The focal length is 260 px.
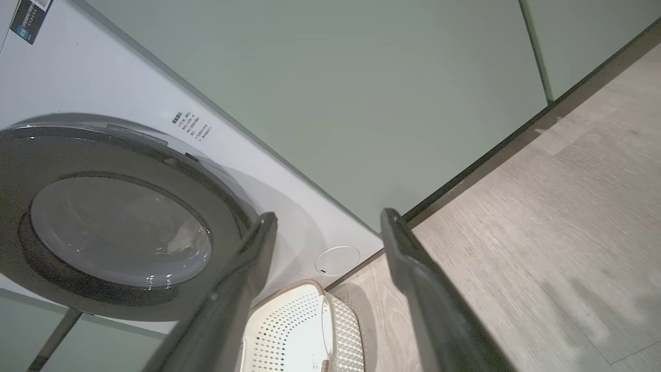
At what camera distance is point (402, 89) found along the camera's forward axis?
40.1 cm

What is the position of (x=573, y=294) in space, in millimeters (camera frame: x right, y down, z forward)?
(373, 165, 367)

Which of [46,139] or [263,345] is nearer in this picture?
[46,139]

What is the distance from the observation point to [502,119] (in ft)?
1.561

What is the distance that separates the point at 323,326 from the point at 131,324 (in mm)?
534

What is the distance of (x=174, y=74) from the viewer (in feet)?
1.065

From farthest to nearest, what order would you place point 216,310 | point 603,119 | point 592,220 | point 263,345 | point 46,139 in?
point 263,345, point 603,119, point 592,220, point 46,139, point 216,310

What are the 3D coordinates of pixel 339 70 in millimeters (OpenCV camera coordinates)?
(14, -168, 366)

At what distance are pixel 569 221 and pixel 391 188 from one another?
312mm

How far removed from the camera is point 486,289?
45.4 cm

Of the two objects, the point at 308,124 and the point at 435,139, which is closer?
the point at 308,124

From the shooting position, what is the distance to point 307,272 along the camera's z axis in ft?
2.009

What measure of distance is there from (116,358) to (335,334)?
69.4 centimetres

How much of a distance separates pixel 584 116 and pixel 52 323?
50.76 inches

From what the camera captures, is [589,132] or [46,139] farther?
[589,132]

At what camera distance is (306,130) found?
40.6 centimetres

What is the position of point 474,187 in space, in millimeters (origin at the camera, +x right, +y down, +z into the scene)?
(342, 4, 591)

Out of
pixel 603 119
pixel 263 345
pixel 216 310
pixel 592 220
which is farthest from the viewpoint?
pixel 263 345

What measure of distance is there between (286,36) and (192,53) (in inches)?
4.80

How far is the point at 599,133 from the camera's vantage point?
468mm

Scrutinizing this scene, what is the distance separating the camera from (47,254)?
1.474ft

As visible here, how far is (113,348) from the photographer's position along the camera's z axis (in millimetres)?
662

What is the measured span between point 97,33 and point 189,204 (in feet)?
0.820
